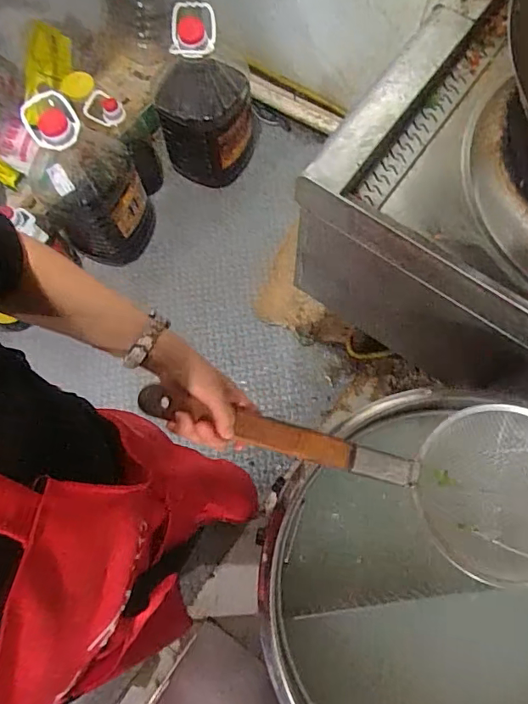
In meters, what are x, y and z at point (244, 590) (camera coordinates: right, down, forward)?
(-0.054, 0.653, 1.371)

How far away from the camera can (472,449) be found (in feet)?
2.26

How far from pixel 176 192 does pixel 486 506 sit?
1.42 m

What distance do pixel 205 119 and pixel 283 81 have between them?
21.26 inches

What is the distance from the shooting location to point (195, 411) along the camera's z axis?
1.748 feet

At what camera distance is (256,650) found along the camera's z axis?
1.31 meters

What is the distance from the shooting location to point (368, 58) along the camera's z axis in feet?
5.10

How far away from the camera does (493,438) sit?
26.79 inches

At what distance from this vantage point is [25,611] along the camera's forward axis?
0.883 ft

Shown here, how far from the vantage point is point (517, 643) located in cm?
72.4

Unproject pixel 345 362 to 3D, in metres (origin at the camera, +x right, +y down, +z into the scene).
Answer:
(0.255, 0.033, 1.577)

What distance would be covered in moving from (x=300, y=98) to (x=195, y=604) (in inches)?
65.50

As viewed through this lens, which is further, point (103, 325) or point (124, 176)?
point (124, 176)

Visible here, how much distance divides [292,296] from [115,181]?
633 millimetres

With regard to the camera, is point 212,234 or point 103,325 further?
point 212,234

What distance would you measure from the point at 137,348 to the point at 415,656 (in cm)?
63.6

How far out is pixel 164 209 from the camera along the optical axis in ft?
5.56

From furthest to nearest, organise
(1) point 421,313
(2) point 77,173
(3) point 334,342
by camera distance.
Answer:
(3) point 334,342
(2) point 77,173
(1) point 421,313

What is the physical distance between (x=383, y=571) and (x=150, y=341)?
491 millimetres

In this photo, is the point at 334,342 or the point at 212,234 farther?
the point at 212,234

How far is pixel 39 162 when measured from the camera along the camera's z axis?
1.33 meters

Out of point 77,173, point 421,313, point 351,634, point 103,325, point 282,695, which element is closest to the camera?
point 103,325

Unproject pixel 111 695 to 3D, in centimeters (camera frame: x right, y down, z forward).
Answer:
(-39.9, 90.2, 131.6)
